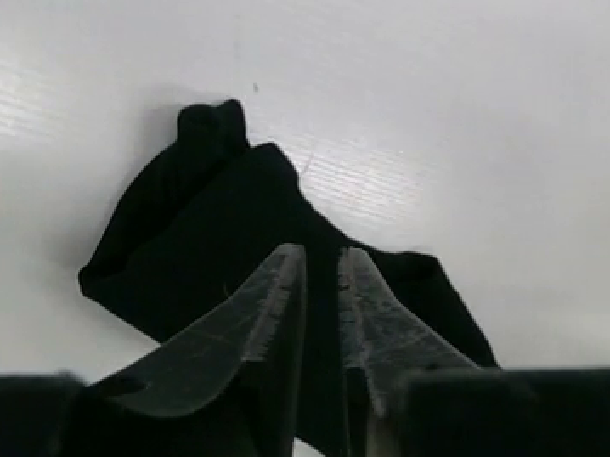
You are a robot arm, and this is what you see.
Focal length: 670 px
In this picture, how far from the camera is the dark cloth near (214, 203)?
0.288 meters

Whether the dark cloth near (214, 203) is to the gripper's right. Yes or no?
no

